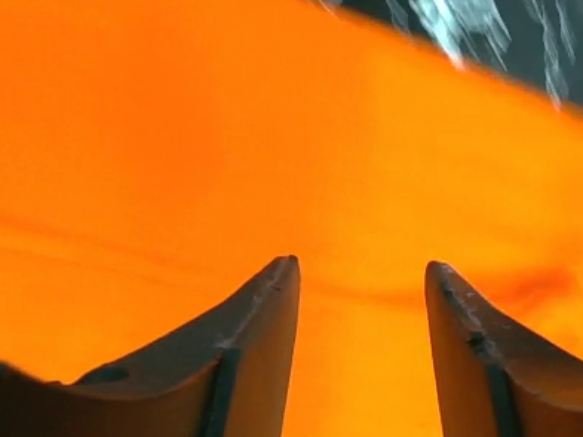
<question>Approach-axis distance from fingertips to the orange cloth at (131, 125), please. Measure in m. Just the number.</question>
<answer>0.088</answer>
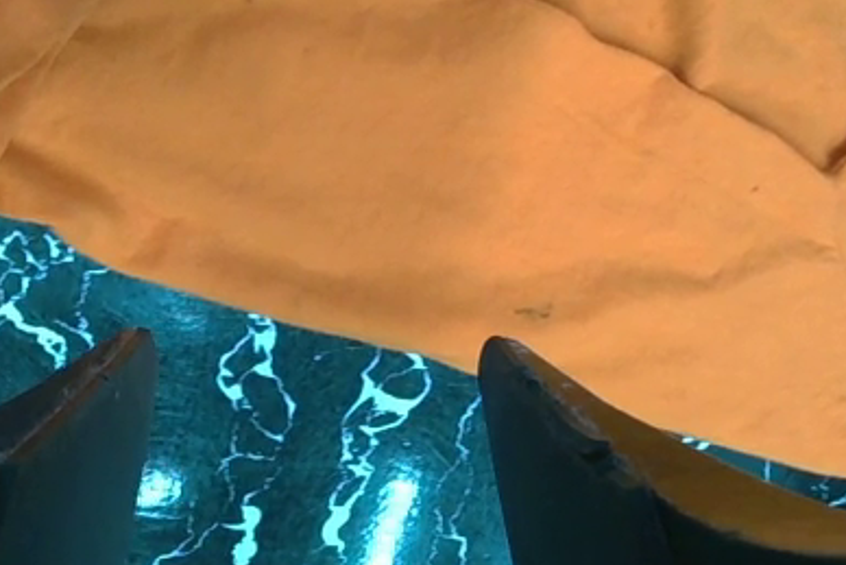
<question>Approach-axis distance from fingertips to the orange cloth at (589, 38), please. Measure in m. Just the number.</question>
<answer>0.123</answer>
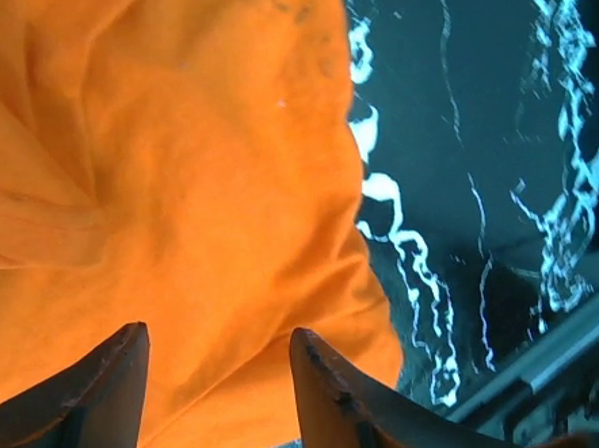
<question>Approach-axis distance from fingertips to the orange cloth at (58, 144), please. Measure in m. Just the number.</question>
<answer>0.056</answer>
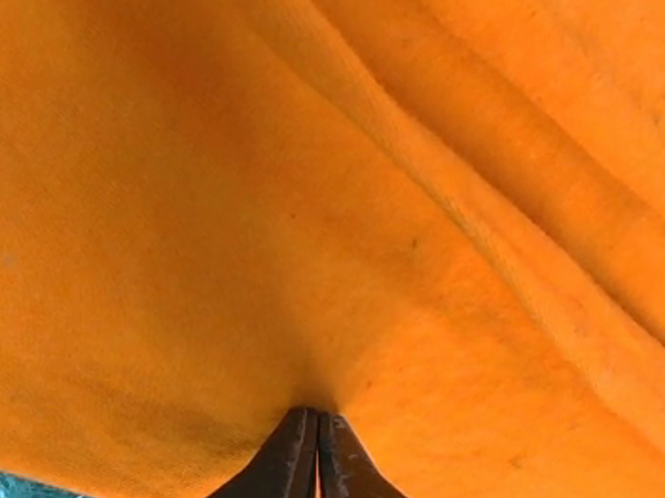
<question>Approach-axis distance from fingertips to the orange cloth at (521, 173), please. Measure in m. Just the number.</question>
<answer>0.027</answer>
